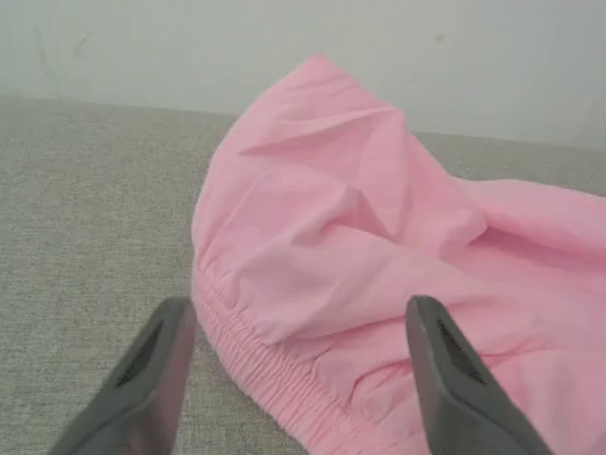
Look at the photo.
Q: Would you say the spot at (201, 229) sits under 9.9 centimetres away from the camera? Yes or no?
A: No.
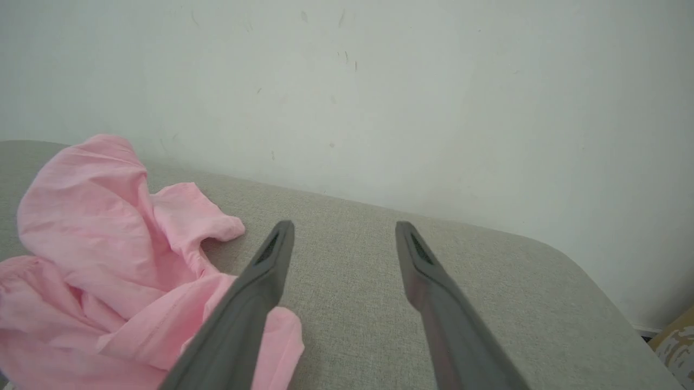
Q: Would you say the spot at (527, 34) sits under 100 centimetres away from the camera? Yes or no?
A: Yes.
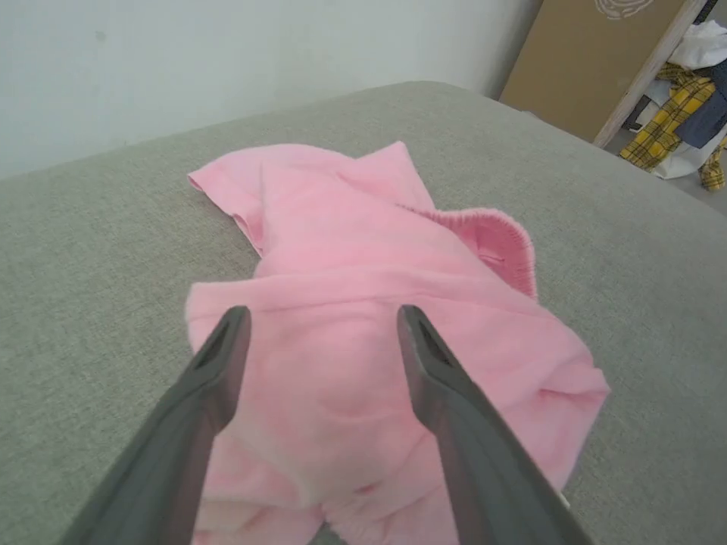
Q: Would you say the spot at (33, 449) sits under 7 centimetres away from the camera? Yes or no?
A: No.
